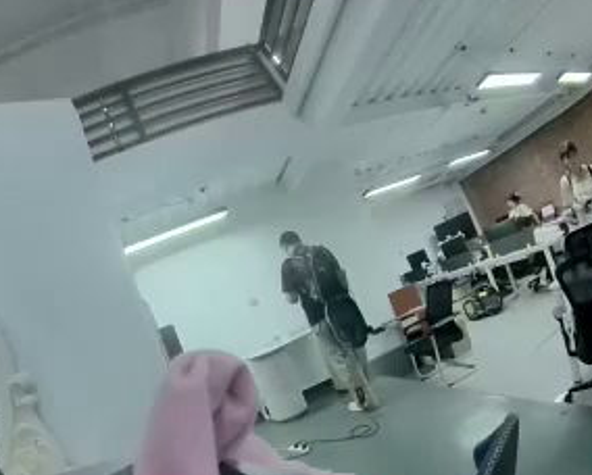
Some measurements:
Operator: In three-dimensional space, how far apart are pixel (84, 38) and pixel (370, 34)?
Robot: 4.51 m
Operator: Tell me the distance from the camera to pixel (40, 161).
Robot: 0.86 m
Operator: What depth would a depth sensor at the camera report for pixel (76, 182)?
Robot: 0.89 m
